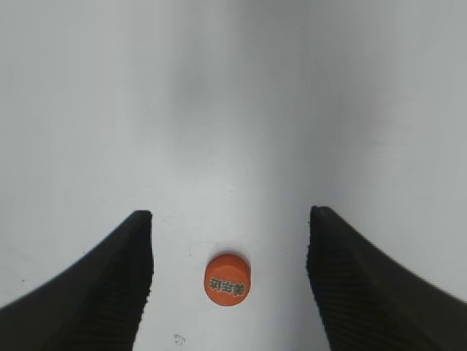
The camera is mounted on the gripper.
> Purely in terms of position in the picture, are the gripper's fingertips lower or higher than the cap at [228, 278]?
higher
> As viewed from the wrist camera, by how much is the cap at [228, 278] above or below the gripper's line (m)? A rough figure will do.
0.08 m down
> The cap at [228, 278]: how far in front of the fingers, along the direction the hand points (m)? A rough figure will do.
0.07 m
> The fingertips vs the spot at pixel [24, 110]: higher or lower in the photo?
lower
